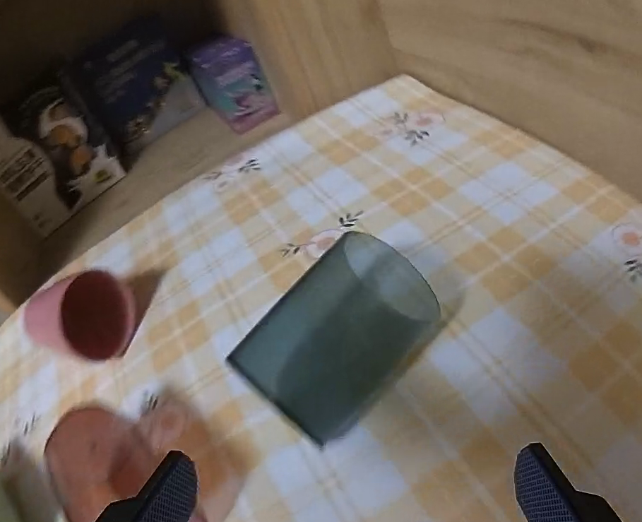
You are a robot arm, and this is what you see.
[request] Need depth of the dark boxes near (75, 149) from the camera. Measure in mm. A rough figure will do. Number only.
[reply] 564
[request] The dark boxes near (75, 149) to pixel (564, 329), how far? Measure in mm. A rough figure will do. Number only.
[reply] 643
[request] dist pixel (607, 315) to pixel (312, 56)? Measure in mm. A rough figure will do. Number only.
[reply] 388
